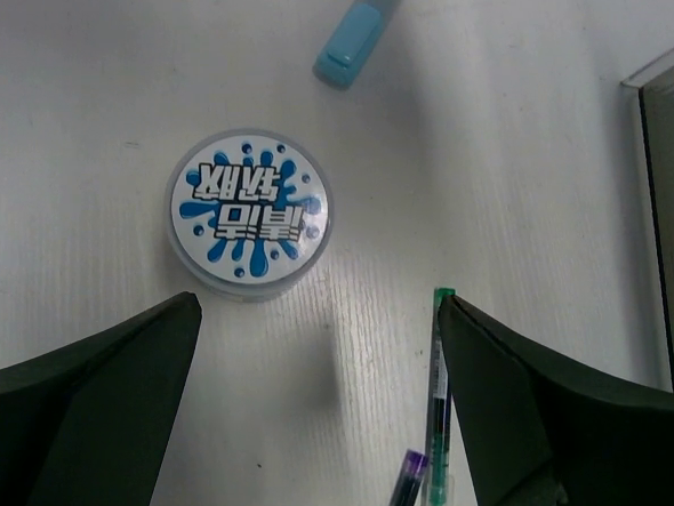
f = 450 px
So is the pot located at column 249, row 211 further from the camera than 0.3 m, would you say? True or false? False
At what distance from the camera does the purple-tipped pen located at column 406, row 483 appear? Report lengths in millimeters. 228 mm
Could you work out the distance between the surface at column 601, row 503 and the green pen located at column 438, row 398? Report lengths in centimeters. 17.8 cm
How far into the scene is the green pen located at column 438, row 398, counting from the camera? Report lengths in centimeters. 23.8 cm
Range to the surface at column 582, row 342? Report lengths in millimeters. 264 mm
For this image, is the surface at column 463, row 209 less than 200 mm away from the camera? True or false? False
